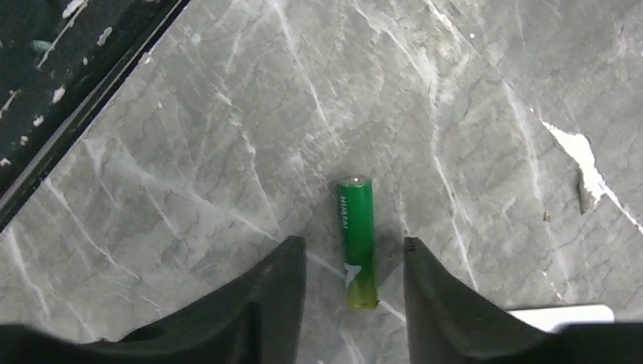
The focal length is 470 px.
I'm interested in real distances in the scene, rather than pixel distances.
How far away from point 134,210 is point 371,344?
0.297 feet

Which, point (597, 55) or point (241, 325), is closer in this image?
point (241, 325)

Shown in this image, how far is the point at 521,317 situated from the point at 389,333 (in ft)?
0.153

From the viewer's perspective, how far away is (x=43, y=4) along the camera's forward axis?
5.32 inches

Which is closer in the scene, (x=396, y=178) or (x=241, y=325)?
(x=241, y=325)

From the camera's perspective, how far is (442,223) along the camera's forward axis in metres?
0.150

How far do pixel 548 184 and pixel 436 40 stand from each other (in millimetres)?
59

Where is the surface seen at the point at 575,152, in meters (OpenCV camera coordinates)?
(0.081, -0.009, 0.142)

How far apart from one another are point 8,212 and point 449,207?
0.453ft

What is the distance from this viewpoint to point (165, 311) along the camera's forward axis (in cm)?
16.3

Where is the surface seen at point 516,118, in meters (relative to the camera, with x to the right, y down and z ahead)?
(0.060, -0.020, 0.140)

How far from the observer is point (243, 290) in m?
0.101

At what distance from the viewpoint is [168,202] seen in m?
0.152

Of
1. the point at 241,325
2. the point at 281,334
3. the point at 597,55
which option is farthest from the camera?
the point at 597,55

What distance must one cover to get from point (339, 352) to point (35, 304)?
10.3 centimetres

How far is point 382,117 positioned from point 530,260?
0.234 ft

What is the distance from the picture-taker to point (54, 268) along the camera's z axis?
159 mm

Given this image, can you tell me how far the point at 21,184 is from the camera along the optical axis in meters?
0.151

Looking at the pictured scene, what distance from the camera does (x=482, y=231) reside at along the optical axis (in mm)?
151

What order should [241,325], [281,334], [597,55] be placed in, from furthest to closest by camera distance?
[597,55]
[281,334]
[241,325]

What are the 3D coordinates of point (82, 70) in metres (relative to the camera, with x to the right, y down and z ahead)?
(-0.067, -0.032, 0.140)

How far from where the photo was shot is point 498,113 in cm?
14.0

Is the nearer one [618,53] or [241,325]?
[241,325]
